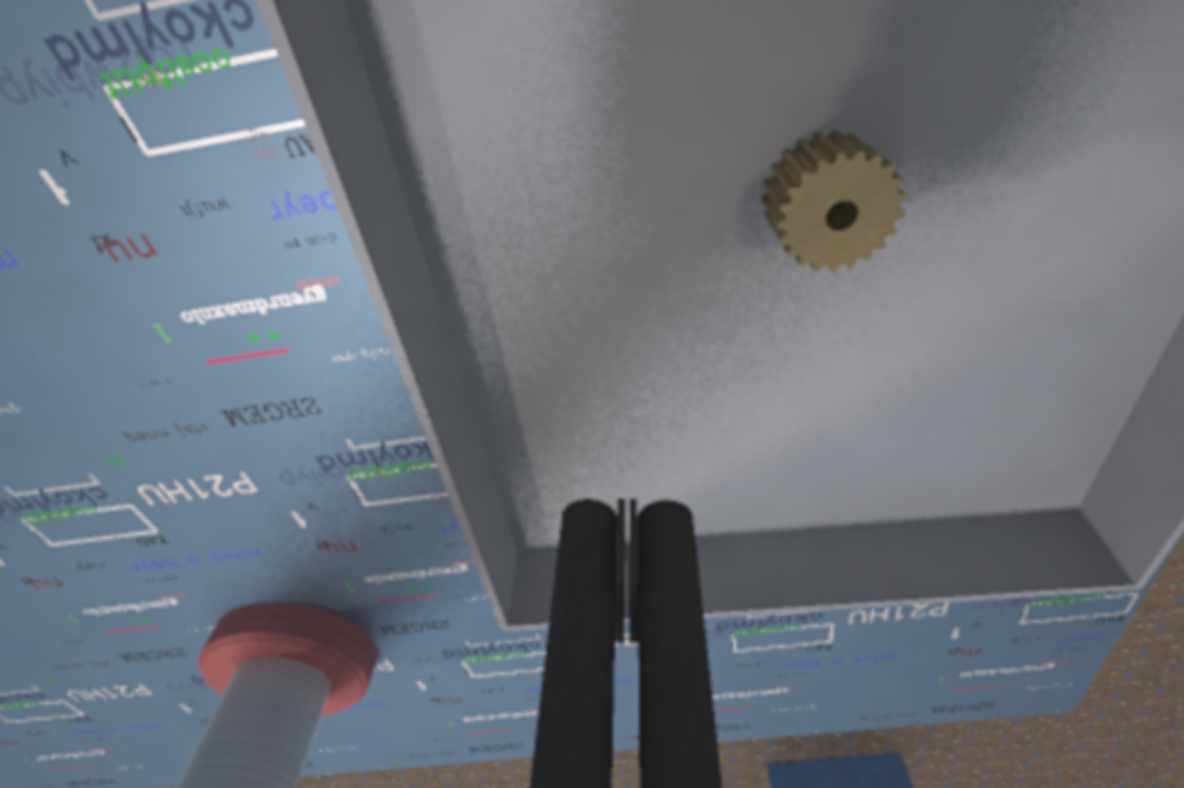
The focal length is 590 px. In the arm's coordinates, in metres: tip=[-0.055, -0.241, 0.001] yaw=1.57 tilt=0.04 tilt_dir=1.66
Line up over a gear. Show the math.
Gear: pixel (825, 186)
Where the gripper would land: (617, 302)
Offset right in the image ≈ 0.056 m
Offset up in the image ≈ 0.047 m
Image right, in the arm's axes = (cos(yaw), sin(yaw)) = (cos(1.57), sin(1.57)) = (0.001, 1.000)
Image up, in the arm's axes = (-sin(yaw), cos(yaw)) = (-1.000, 0.001)
Move = offset right × image right + offset up × image up = 0.056 × (0.001, 1.000) + 0.047 × (-1.000, 0.001) = (-0.047, 0.056) m
Target = tip + move = (-0.055, -0.241) + (-0.047, 0.056) = (-0.102, -0.185) m
Length of the move = √((-0.047)² + 0.056²) = 0.073 m
Lined up before moving (within 0.02 m)? 0.073 ≥ 0.02, so no
